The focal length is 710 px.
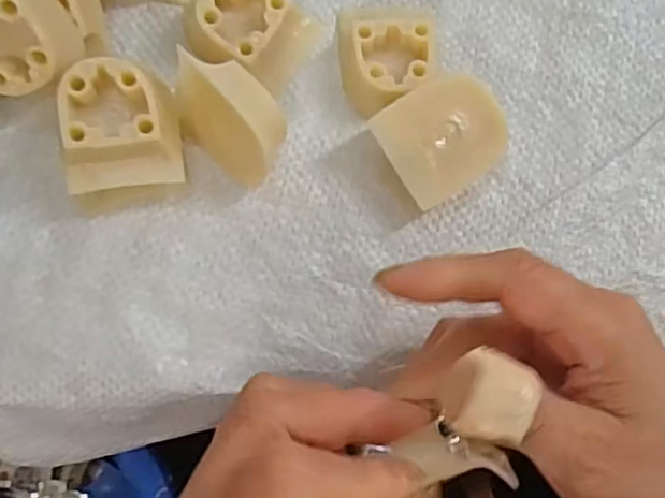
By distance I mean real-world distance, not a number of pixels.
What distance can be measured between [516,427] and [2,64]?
0.683 feet

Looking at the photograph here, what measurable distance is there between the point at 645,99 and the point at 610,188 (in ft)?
0.14

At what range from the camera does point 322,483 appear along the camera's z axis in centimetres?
15.7

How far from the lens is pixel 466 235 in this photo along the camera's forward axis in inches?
10.62

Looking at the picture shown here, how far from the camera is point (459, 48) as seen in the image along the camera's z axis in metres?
0.29

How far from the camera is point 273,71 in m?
0.28

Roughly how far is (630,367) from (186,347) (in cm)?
15.4

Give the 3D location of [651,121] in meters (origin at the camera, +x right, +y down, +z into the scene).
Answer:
(0.131, -0.052, 0.278)

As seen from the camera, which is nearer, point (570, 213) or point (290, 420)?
point (290, 420)

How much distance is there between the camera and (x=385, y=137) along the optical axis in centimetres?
25.7

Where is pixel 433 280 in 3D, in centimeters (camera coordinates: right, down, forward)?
(3.0, 0.9, 20.4)

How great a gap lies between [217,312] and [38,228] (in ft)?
0.23

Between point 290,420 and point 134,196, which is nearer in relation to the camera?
point 290,420

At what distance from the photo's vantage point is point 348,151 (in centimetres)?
27.8

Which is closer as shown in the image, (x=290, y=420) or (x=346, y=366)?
(x=290, y=420)

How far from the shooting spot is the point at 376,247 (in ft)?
0.88

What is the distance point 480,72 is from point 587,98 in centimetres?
4.5

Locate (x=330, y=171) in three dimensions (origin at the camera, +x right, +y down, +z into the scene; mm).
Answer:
(0, -29, 276)

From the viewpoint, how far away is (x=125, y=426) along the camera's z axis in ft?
0.91

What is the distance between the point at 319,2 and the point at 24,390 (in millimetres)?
181

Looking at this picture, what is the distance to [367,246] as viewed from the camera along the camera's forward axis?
10.61 inches
